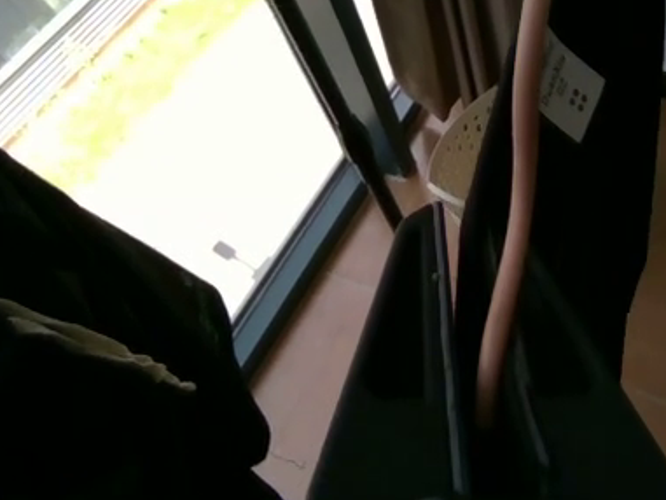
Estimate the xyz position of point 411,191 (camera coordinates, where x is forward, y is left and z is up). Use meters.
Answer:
(1.641, -0.231, 0.170)

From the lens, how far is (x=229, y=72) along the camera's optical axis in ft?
4.78

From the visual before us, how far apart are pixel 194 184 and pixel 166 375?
1.10m

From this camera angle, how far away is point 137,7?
125.9 centimetres

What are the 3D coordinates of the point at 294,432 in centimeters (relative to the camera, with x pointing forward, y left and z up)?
(138.1, 8.7, -43.5)

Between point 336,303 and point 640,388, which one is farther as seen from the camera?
point 336,303

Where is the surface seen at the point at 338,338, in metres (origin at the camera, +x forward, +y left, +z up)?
(1.476, -0.018, -0.226)

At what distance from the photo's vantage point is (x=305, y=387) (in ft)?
4.72

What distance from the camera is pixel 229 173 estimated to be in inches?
61.37

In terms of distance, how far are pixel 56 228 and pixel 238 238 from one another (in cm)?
118.5

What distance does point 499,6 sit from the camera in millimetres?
1336

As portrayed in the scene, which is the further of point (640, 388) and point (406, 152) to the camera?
point (406, 152)

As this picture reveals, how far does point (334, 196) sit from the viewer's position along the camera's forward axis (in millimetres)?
1705

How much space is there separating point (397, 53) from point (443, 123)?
290 mm

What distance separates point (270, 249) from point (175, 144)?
429 millimetres

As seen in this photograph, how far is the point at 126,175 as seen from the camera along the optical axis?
1.36 metres

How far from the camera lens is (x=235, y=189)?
158.4 centimetres

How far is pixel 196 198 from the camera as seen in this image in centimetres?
151.0

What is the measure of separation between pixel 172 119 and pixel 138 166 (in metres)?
0.13

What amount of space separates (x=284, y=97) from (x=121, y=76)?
44.1 centimetres
